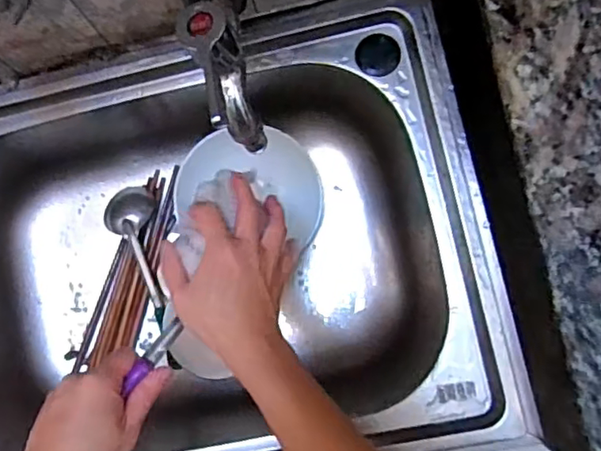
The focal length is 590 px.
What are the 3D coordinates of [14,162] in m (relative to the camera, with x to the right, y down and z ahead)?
(-0.322, -0.071, 0.631)

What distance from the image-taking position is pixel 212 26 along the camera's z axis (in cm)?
30.8

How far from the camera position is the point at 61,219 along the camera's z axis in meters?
0.668

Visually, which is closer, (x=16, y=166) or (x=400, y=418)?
(x=400, y=418)

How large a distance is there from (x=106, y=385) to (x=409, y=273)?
0.341 meters

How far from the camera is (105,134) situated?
66.5 centimetres

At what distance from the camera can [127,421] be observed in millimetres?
391

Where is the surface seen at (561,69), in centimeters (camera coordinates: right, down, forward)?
(20.5, -12.4, 49.5)

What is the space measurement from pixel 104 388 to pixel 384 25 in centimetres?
36.8

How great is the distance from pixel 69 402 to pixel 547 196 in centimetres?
38.6

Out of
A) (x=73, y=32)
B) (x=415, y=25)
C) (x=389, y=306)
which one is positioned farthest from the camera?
(x=389, y=306)

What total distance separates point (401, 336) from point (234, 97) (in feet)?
1.183

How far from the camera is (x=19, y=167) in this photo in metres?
0.636

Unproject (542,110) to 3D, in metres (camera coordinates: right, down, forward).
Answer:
(0.190, -0.092, 0.493)

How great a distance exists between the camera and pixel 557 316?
485 mm

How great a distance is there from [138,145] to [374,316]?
1.086 ft

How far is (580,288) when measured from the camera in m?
0.485

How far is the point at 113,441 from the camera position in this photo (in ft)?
1.242

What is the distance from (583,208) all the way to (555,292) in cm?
6.9

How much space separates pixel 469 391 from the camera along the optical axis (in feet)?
1.647

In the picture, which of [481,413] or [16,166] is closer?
[481,413]

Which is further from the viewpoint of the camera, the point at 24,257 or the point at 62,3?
the point at 24,257

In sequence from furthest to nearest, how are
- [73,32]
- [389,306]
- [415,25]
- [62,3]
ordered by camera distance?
[389,306] > [415,25] > [73,32] > [62,3]
